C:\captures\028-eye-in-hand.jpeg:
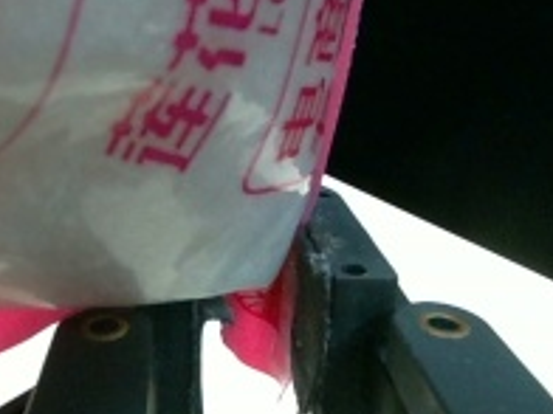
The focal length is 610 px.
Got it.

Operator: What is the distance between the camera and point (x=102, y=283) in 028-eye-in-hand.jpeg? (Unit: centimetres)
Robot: roughly 7.0 cm
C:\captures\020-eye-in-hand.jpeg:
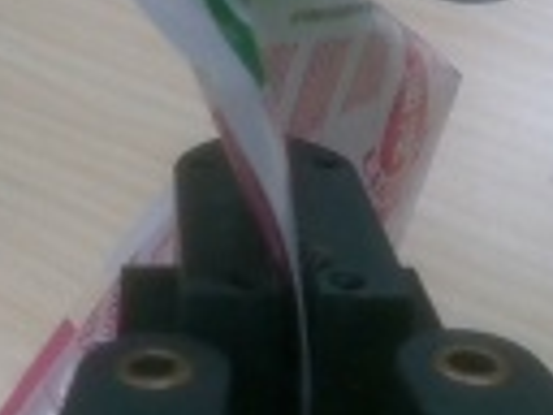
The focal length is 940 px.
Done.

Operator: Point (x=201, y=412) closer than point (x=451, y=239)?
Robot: yes
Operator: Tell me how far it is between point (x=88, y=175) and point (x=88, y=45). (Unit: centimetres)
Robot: roughly 7.6 cm
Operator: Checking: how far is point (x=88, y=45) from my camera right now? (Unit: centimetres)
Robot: roughly 36.8 cm
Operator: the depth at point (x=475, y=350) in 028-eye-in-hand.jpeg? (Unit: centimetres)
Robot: roughly 7.2 cm
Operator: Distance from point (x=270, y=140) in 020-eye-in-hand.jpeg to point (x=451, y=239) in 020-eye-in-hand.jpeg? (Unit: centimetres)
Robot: roughly 21.8 cm
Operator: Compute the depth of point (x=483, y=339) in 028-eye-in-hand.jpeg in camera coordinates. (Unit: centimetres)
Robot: roughly 7.4 cm
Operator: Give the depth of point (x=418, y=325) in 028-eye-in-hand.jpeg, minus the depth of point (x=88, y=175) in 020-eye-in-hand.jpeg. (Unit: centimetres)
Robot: -24.1 cm
